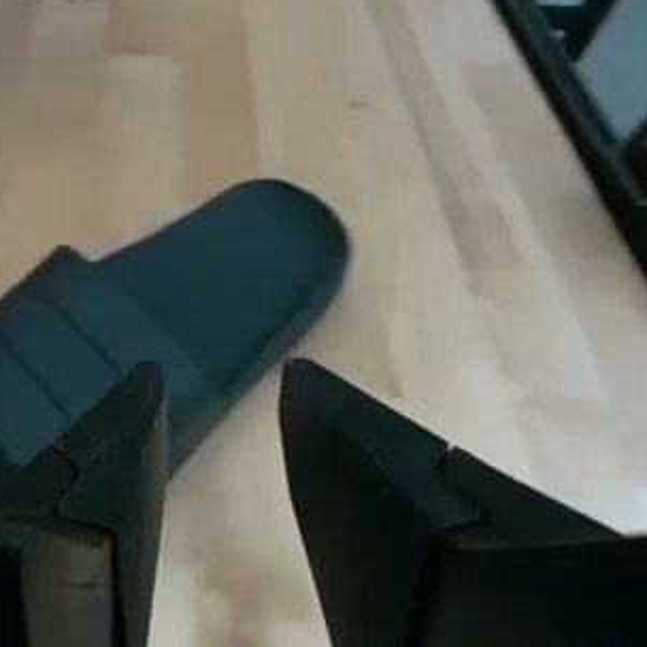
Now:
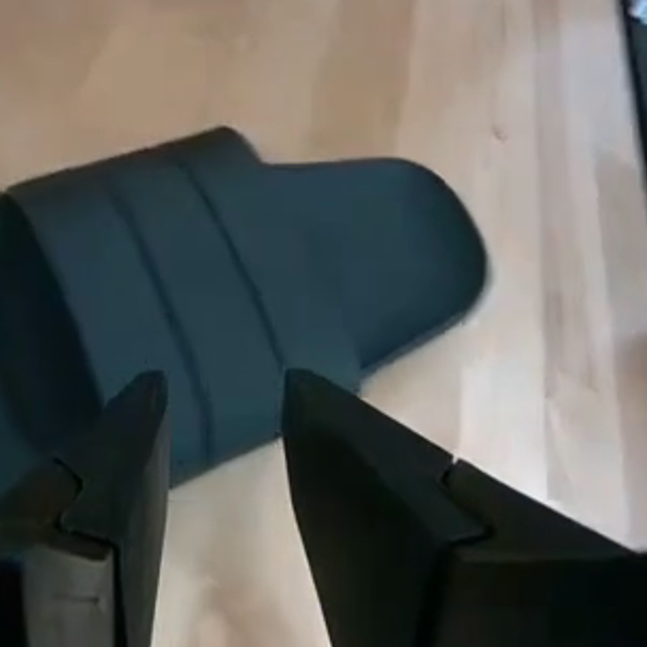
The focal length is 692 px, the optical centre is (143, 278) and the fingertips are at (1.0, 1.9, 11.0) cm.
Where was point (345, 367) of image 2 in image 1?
[203, 395]
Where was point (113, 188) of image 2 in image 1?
out of view
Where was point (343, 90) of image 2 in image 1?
[203, 143]
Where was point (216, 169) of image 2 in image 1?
[62, 282]
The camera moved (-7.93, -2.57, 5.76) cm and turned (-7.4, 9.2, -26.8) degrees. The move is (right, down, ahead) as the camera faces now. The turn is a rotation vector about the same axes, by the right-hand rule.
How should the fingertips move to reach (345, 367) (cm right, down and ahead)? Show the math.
Match in image 1: (203, 395)
Lens distortion: small
With the camera's turn undone = (203, 395) rotated by (7.4, -9.2, 26.8) degrees = (57, 297)
Disparity in x = 57 - 345 = -288 px
Pixels from centre = 57 - 143 = -86 px
Depth = (focal length * move right - pixels from centre * move ahead) / disparity = (692 * (-7.93) - (-86) * 5.76) / (-288) = (-5487.56 - (-495.36)) / (-288) = -4992.2 / (-288) = 17.3 cm
Right of the camera = (x - centre x) * depth / focal length = (345 - 143) * 17.3 / 692 = 5.1 cm
Down from the camera = (y - centre y) * depth / focal length = (367 - 278) * 17.3 / 692 = 2.2 cm
Offset = (right, down, depth) - fingertips = (5.1, 2.2, 17.3) - (1.0, 1.9, 11.0) = (4.1, 0.3, 6.3) cm
Would the fingertips close on that exact spot? no
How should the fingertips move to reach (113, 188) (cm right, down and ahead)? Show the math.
Match in image 1: out of view, so can't triangulate
Depth ≈ 17.7 cm
Right of the camera = (x - centre x) * depth / focal length = (113 - 143) * 17.7 / 692 = -0.8 cm
Down from the camera = (y - centre y) * depth / focal length = (188 - 278) * 17.7 / 692 = -2.3 cm
Offset = (right, down, depth) - fingertips = (-0.8, -2.3, 17.7) - (1.0, 1.9, 11.0) = (-1.8, -4.2, 6.7) cm
Would the fingertips close on that exact spot? no
